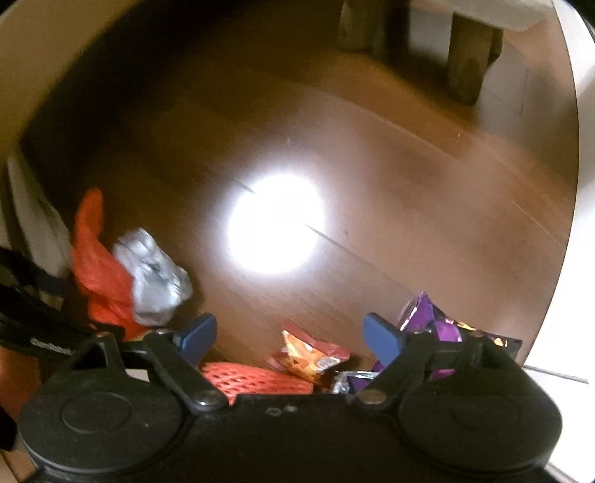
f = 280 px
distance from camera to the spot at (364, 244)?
27.1 cm
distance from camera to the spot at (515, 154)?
25.7 cm
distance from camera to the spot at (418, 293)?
25.5 cm
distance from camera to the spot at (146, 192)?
32.1 cm
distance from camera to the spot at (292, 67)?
32.2 cm
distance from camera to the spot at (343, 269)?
27.1 cm
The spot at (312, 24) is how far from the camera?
33.5 cm
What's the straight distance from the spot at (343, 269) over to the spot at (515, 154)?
28.1 cm
